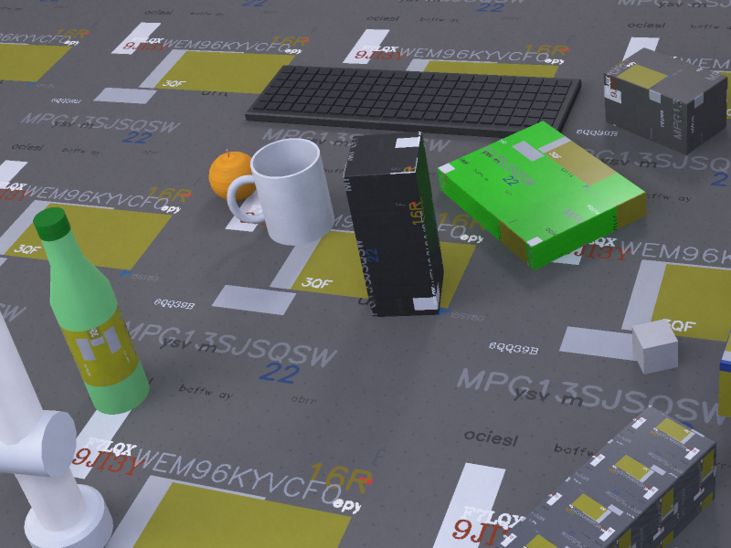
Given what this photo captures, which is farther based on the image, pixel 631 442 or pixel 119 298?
pixel 119 298

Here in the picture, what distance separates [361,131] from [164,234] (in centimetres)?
29.8

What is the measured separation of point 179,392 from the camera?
1.226 metres

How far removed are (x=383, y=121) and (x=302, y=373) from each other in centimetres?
45.2

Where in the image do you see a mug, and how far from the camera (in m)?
[289, 196], 1.346 m

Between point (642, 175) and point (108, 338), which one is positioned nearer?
point (108, 338)

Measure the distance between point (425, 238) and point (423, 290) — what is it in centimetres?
6.9

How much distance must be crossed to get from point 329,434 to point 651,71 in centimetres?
61.4

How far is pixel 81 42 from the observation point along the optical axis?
190.6cm

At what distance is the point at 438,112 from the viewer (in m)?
1.534

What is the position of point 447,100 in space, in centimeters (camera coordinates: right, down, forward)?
(10.7, -22.8, 156.0)

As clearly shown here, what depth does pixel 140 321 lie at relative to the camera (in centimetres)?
132.7

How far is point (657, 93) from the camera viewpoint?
4.550 feet

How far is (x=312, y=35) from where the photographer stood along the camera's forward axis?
1.796 meters

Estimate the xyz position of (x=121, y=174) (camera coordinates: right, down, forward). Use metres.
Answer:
(-0.322, -0.131, 1.574)

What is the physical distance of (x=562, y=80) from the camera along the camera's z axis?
1545 millimetres

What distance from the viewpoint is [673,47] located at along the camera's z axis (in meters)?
1.598

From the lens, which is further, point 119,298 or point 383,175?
point 119,298
